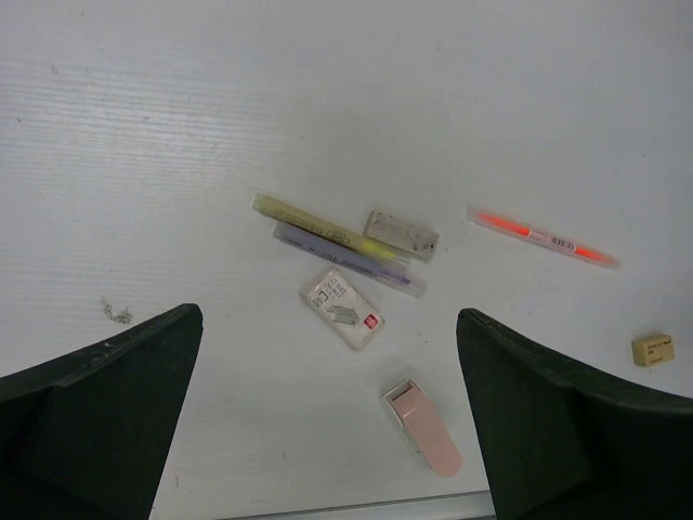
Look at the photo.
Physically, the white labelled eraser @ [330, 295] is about 5.5 cm in length.
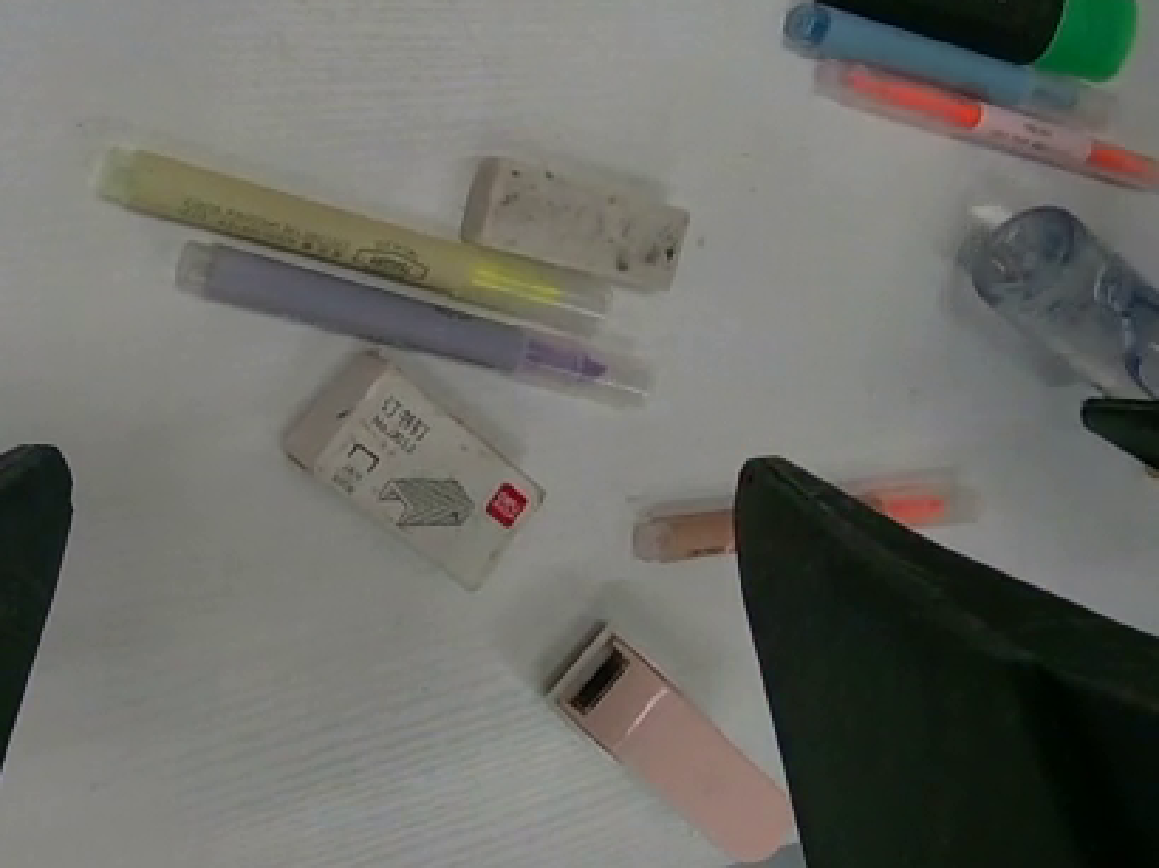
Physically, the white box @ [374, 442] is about 5.6 cm in length.
